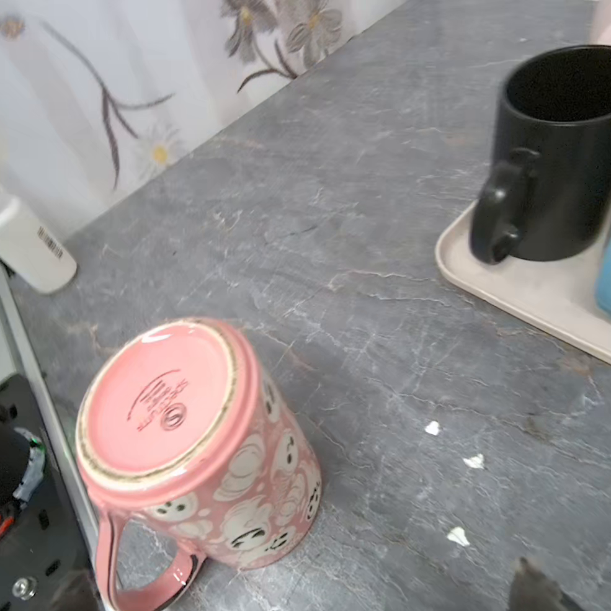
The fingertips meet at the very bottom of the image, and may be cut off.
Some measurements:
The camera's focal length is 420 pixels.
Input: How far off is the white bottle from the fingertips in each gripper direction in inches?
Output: 10.8 in left, 0.4 in up and 13.9 in forward
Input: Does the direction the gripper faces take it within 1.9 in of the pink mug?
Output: yes
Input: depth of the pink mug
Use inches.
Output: around 6.2 in
